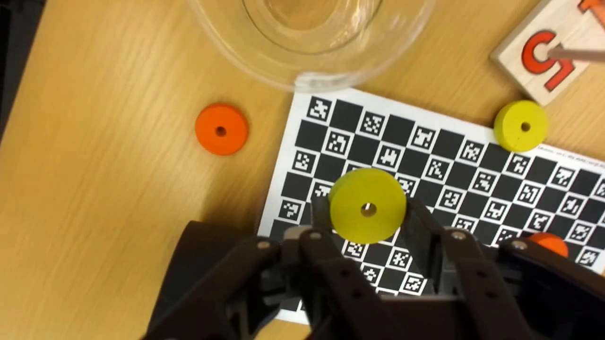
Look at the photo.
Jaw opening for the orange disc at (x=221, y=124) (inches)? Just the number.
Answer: 1.4
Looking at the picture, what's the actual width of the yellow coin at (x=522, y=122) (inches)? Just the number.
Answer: 1.5
